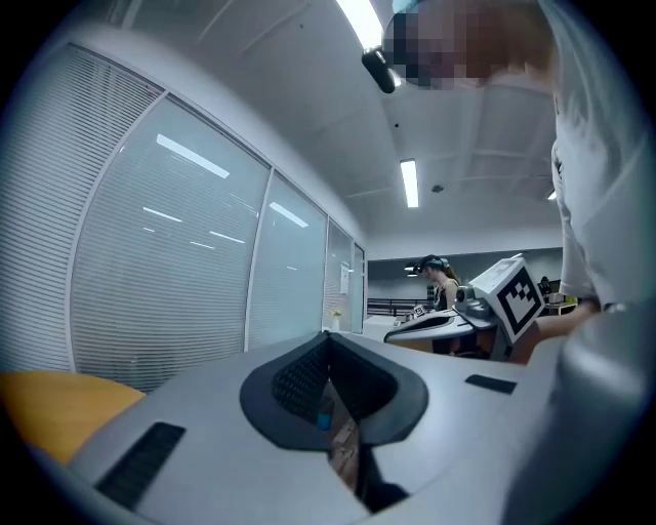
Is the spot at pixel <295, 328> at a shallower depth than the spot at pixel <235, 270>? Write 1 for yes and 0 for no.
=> 0
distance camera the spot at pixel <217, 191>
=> ~0.84 m
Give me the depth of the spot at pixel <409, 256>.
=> ~3.28 m
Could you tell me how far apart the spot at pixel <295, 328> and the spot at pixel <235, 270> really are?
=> ~0.81 m
